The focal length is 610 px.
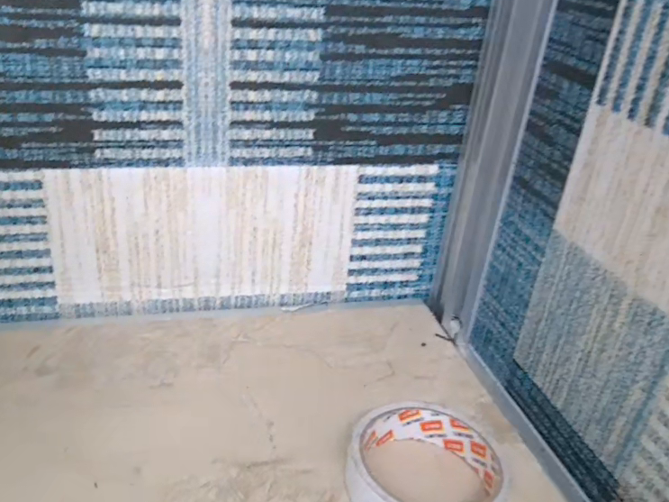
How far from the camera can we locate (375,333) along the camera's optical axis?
1.641 feet

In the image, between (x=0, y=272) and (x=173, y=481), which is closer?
(x=173, y=481)

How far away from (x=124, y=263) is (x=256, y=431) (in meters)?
0.193

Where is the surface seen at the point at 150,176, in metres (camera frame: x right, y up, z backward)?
(-0.148, 0.054, -0.475)

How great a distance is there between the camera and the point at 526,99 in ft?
1.638

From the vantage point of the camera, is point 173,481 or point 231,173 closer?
point 173,481

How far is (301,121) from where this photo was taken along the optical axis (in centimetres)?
49.2

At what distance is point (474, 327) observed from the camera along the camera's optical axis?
0.569 meters

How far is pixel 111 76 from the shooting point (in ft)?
1.439

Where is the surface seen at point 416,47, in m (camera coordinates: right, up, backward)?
(0.058, 0.142, -0.497)

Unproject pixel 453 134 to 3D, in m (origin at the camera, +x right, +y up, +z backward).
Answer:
(0.093, 0.087, -0.533)

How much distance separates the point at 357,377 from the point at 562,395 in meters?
0.148

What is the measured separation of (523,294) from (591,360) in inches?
3.28

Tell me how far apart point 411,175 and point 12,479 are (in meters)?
0.376

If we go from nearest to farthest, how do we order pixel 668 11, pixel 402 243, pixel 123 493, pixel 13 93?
pixel 123 493, pixel 668 11, pixel 13 93, pixel 402 243

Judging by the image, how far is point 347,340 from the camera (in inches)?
19.22

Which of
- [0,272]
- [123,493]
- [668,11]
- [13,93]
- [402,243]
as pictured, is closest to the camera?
[123,493]

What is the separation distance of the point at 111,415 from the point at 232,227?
0.189 metres

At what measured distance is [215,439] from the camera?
37.5 centimetres

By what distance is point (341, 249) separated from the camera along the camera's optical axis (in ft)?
1.800

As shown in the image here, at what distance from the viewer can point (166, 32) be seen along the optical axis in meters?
0.440

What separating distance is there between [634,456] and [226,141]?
1.144 feet

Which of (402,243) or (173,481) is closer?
(173,481)
